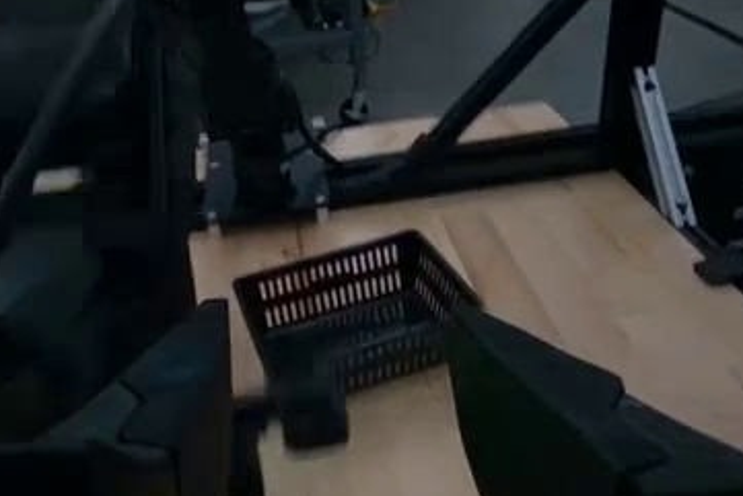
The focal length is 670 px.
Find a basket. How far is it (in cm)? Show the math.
Location: (346, 311)
Edge pixels: (255, 346), (469, 286)
Size in the image = sqrt((469 - 255)^2 + (346 - 286)^2) = 222 px
Real size ≈ 17.0 cm
Depth = focal length * real size / size in the image = 670 * 17.0 / 222 = 51.3 cm
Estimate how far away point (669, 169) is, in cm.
61.4
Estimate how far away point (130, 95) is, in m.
0.23
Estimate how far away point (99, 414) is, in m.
0.07
